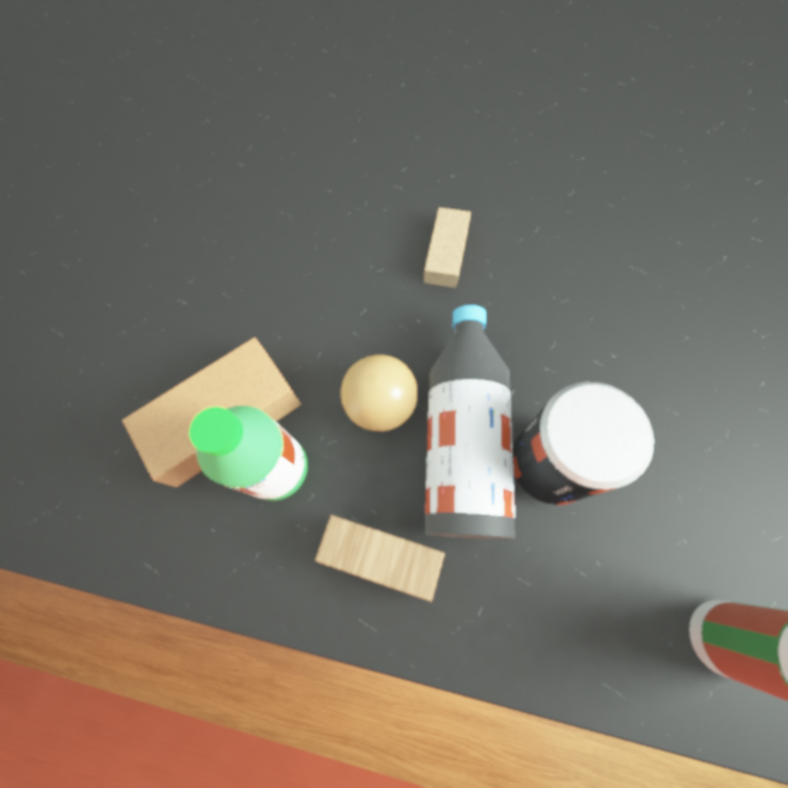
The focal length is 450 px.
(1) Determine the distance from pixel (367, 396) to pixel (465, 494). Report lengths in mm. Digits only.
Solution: 109
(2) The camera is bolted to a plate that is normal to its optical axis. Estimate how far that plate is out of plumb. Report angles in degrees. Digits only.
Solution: 70
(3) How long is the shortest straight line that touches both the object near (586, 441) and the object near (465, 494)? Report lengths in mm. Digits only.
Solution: 5
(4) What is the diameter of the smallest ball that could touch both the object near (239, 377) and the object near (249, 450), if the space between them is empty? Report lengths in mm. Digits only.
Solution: 8
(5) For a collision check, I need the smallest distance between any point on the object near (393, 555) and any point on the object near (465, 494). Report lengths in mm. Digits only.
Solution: 9
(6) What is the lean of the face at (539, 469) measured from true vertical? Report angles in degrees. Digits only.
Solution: 0
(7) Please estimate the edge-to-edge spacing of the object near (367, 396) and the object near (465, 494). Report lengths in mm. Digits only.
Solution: 11
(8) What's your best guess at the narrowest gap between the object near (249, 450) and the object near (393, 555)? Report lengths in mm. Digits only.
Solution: 46
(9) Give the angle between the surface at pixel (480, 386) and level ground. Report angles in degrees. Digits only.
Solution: 9
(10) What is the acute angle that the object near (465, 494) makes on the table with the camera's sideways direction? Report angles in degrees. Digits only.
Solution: 87
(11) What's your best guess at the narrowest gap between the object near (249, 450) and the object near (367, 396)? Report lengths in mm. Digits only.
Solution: 51
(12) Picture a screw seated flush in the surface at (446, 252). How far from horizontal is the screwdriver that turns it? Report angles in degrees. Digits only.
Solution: 90
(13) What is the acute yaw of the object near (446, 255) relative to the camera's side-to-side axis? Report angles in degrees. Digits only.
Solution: 78
